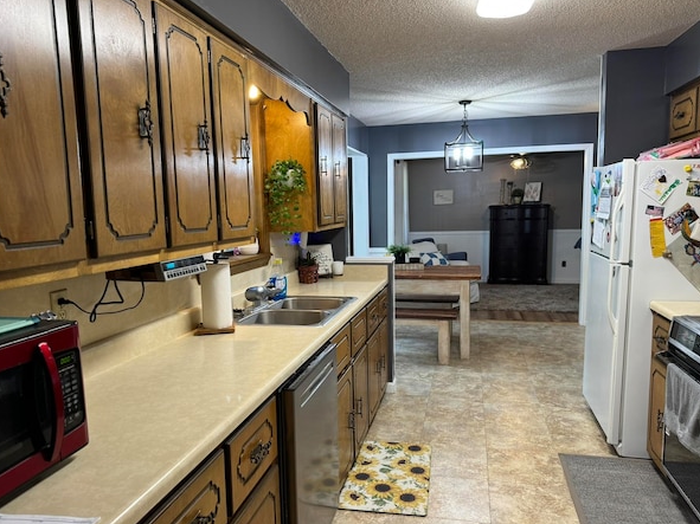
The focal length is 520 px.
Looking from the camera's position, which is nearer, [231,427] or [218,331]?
[231,427]

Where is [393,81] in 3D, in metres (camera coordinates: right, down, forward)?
(0.37, -1.51, 4.34)

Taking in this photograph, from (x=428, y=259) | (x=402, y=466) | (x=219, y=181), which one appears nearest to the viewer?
(x=219, y=181)

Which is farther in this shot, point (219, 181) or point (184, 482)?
point (219, 181)

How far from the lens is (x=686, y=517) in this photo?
2.27 m

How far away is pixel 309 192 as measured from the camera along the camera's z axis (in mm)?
3216

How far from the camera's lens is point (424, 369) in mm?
4406

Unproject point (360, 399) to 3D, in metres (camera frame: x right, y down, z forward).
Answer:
(0.06, 0.76, 2.85)

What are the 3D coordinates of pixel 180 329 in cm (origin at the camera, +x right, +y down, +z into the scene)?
(-73, 29, 220)

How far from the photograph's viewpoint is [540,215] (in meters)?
8.86

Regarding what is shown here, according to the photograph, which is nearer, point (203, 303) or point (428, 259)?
point (203, 303)

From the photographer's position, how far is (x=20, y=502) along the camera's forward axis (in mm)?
959

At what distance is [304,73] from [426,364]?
2678 mm

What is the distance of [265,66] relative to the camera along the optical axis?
2511mm

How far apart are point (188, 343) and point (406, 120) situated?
480 cm

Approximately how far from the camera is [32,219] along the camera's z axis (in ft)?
3.58

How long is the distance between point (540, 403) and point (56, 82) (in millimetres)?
3452

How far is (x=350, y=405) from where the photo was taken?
2.57 metres

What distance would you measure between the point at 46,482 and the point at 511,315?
6.06 meters

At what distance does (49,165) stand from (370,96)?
4.08 meters

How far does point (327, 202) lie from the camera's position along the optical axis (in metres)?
3.45

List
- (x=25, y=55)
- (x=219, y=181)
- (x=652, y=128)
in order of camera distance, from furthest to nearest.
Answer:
(x=652, y=128) > (x=219, y=181) > (x=25, y=55)

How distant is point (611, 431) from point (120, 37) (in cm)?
298
